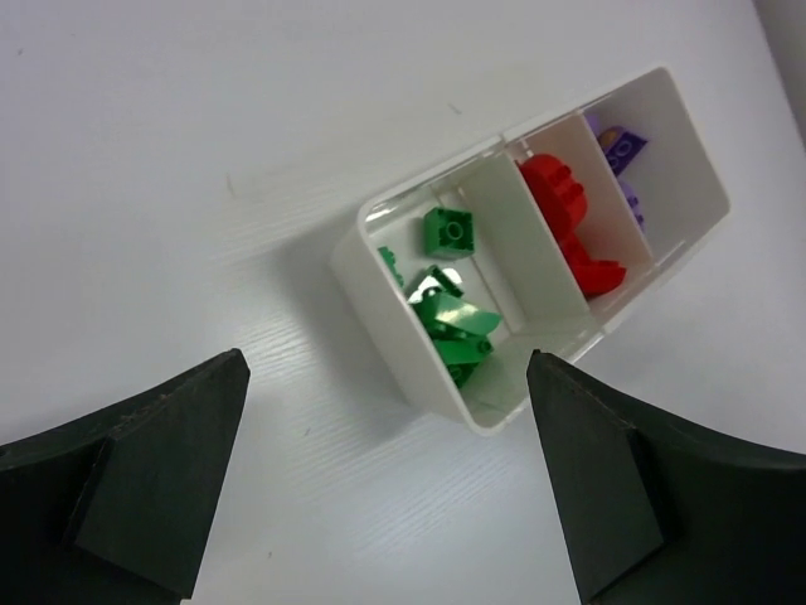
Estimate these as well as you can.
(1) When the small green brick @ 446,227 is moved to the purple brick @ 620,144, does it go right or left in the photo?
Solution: Right.
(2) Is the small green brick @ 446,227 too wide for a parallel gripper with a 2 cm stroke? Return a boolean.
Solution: True
